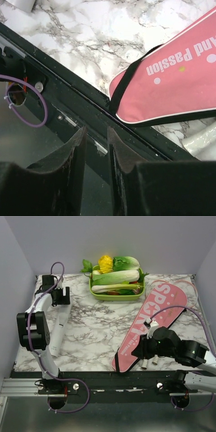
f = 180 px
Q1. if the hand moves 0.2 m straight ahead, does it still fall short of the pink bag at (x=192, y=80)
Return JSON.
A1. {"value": false}

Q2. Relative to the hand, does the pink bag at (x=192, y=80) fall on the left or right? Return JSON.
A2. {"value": "right"}

